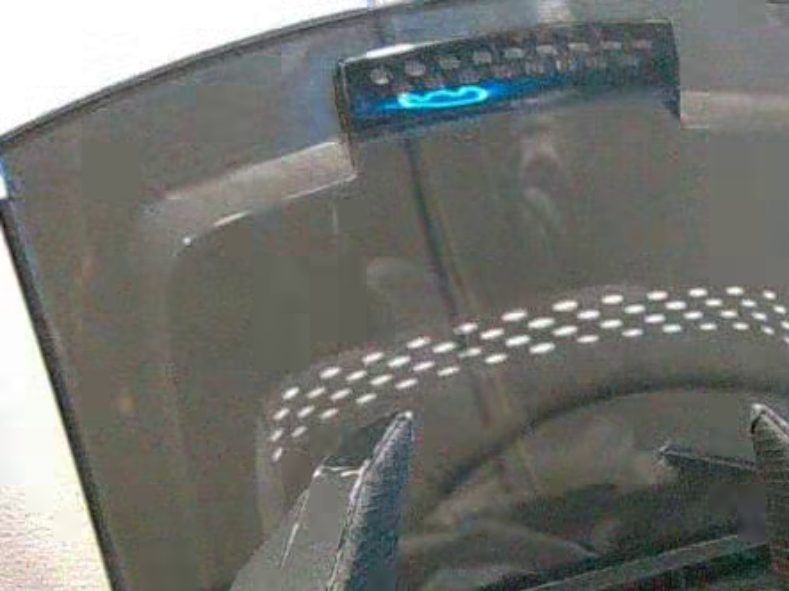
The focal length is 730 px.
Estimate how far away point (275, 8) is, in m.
0.437
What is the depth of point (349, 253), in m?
0.324
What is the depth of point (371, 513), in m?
0.085
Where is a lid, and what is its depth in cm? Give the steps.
Pixel: (570, 221)
Opposite edges: (427, 1), (589, 569)
Size in pixels = √((589 - 427)² + (569 - 1)²) = 591 px
True size ≈ 28.6 cm
Depth = focal length × true size / size in pixels = 730 × 28.6 / 591 = 35.3 cm
